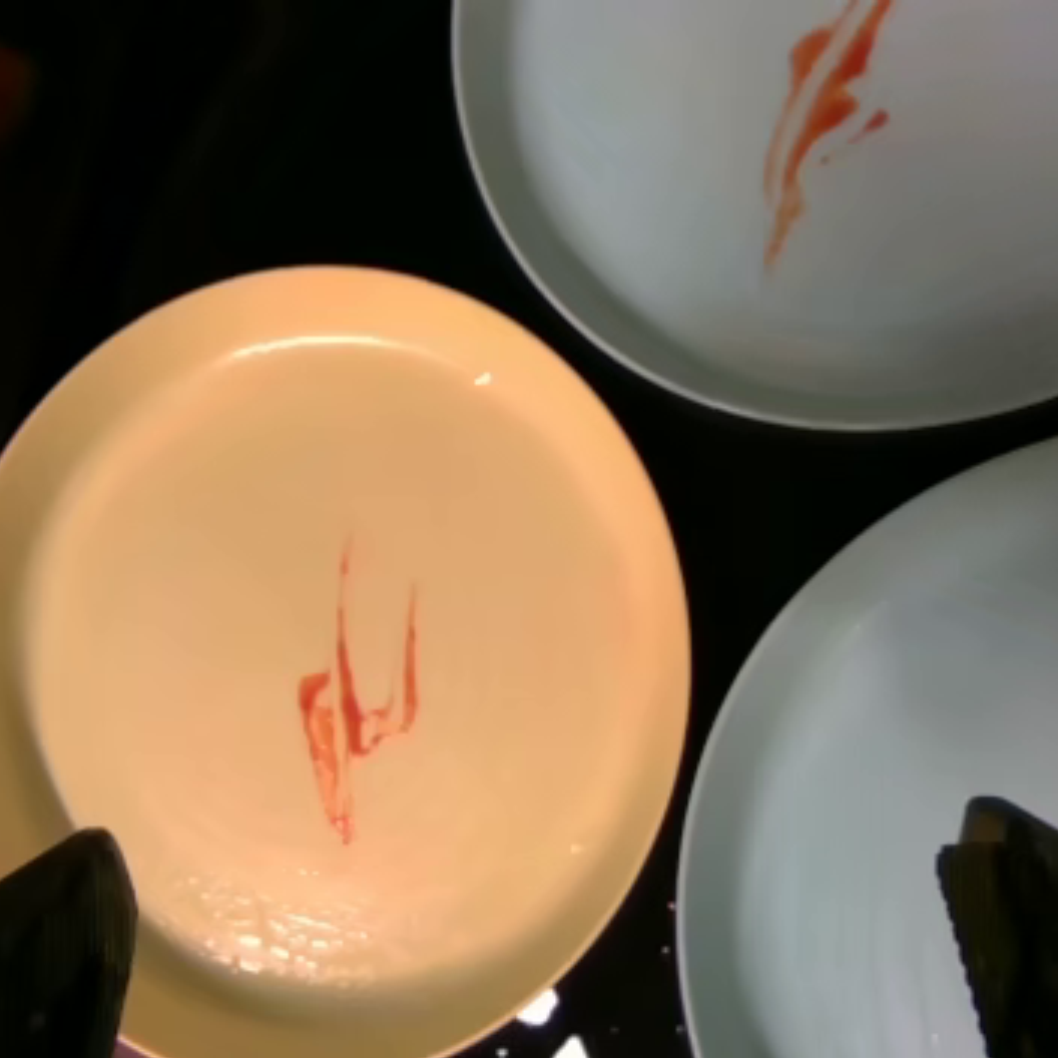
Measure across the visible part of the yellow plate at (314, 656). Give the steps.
Real span ≈ 18.4 cm
Edge pixels: (57, 385), (575, 955)
Span in pixels = √((575 - 57)² + (955 - 385)²) = 770 px
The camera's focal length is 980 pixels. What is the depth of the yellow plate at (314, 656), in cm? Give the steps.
Distance from the camera = focal length × real span / span in pixels = 980 × 18.4 / 770 = 23.4 cm
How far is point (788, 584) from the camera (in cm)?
20.9
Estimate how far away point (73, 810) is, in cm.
25.1
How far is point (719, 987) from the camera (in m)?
0.192
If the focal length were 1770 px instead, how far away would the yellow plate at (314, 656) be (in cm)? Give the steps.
Distance from the camera = focal length × real span / span in pixels = 1770 × 18.4 / 770 = 42.3 cm
